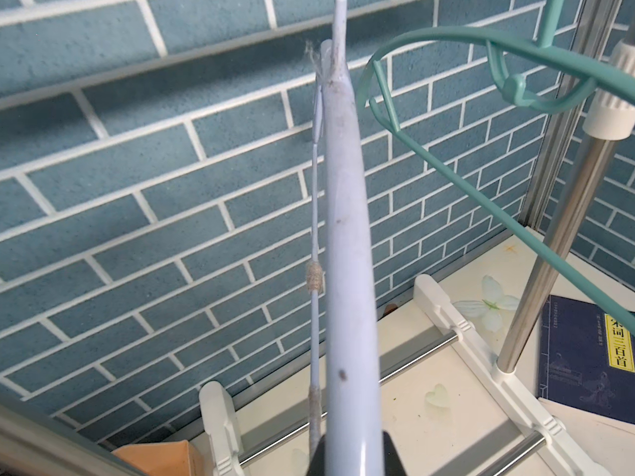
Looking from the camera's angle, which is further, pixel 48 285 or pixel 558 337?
pixel 558 337

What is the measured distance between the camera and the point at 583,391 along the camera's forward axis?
410mm

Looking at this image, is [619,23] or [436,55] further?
[619,23]

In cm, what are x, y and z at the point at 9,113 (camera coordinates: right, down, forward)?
(-18.8, -7.2, 23.2)

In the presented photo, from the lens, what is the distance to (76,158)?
0.858 feet

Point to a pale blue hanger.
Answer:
(348, 248)

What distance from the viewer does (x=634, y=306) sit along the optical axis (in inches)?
19.23

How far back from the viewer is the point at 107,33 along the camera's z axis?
236 mm

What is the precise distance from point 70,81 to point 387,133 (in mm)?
299

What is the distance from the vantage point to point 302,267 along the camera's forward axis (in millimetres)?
451

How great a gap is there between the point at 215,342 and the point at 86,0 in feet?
1.093

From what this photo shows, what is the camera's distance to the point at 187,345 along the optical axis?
41.2cm

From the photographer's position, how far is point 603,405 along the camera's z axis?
15.52 inches

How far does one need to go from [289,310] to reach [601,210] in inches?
22.49

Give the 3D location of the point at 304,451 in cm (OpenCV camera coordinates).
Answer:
(-1.5, 26.5, 43.9)

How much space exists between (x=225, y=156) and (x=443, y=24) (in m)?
0.269

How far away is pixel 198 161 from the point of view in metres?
0.308
